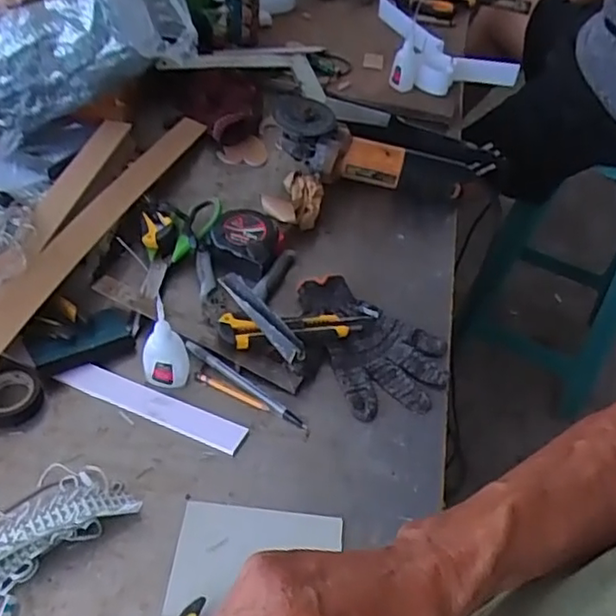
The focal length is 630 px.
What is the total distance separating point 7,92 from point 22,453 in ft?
1.589

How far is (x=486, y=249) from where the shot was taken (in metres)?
1.640

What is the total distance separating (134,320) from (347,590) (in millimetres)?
490

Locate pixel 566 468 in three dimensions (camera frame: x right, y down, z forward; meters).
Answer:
(0.141, 0.088, 0.341)

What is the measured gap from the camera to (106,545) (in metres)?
0.526

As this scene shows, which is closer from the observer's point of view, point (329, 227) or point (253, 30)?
point (329, 227)

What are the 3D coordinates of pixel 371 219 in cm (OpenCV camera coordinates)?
(8.6, -12.0, 84.9)

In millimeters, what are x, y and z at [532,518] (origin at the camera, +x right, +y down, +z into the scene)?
(113, 106, 315)

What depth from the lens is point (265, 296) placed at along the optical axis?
720mm

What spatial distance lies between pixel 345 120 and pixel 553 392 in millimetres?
982

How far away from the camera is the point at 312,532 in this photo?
0.544 metres

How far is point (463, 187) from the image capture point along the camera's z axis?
0.873 metres

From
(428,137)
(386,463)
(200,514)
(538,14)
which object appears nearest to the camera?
(200,514)

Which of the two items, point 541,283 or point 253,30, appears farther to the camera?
point 541,283

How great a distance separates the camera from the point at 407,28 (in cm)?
119.1

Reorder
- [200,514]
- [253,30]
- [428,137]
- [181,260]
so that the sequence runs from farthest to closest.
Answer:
[253,30]
[428,137]
[181,260]
[200,514]

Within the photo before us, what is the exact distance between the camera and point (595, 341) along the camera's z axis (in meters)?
1.522

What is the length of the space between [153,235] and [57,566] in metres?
0.371

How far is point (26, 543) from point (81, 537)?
0.151 feet

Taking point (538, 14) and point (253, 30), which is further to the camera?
point (538, 14)

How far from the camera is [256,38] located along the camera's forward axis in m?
1.088

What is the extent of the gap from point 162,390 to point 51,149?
44.5 centimetres

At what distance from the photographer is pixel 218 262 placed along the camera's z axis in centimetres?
74.2
